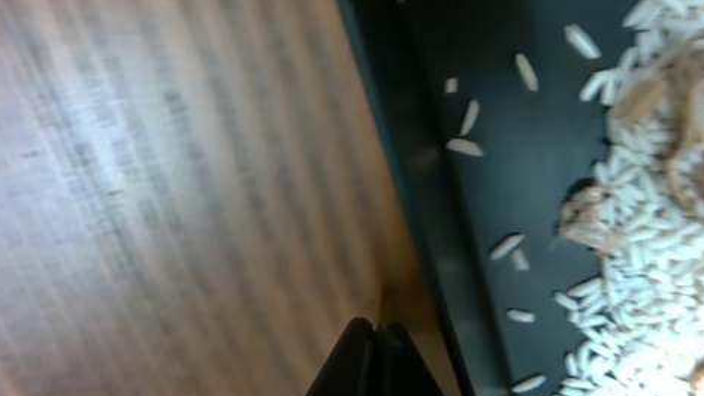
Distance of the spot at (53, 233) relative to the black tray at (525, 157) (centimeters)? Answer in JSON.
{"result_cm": 9.5}
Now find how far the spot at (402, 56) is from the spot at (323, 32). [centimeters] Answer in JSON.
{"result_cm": 1.5}
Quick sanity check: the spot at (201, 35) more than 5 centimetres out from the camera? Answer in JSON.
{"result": true}
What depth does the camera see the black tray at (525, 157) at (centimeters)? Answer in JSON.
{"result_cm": 9.2}
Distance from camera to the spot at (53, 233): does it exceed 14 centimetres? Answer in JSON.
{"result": false}
